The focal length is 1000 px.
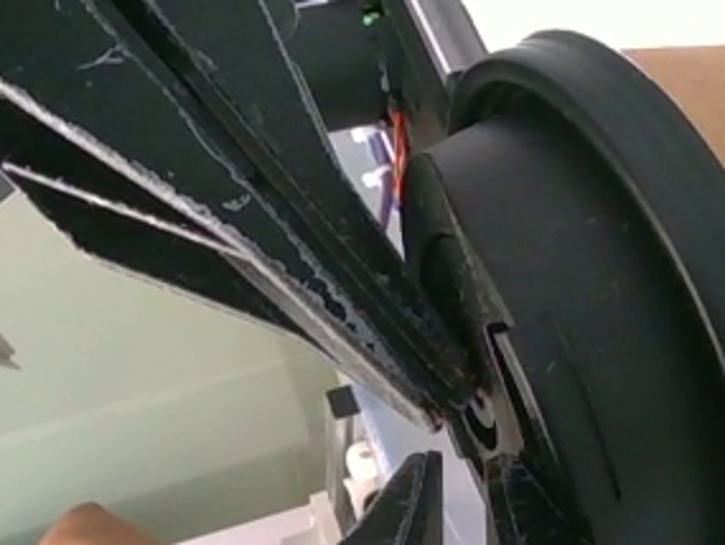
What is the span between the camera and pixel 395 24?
1.571ft

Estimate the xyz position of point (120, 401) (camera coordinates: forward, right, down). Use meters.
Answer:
(1.807, -0.424, 0.231)

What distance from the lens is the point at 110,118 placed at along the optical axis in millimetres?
133

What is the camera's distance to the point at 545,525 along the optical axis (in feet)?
0.347

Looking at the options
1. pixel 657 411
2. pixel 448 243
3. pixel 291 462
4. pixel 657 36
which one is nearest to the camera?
pixel 657 411

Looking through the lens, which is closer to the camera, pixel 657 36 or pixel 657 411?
pixel 657 411

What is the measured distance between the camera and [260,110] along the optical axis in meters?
0.139

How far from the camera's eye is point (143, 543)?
1.245 meters

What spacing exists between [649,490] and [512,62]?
0.188 feet

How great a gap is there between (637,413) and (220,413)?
1.784 m

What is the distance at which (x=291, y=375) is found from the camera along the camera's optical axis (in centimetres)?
186.0

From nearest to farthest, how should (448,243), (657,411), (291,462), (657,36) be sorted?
(657,411) < (448,243) < (657,36) < (291,462)

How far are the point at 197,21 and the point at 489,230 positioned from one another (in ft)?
0.161

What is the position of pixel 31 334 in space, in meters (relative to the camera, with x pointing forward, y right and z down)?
(1.756, -0.557, 0.109)

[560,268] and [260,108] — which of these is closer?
[560,268]

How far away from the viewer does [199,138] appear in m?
0.137

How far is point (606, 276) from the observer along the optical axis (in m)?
0.107

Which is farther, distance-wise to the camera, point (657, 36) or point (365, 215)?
point (657, 36)

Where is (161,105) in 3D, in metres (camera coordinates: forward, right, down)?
(0.135, -0.026, -0.021)

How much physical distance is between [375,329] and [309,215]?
19 mm

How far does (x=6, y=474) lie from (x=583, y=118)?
184.7cm

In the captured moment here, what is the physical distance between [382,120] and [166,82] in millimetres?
384

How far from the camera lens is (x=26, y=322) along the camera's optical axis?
175.1 centimetres
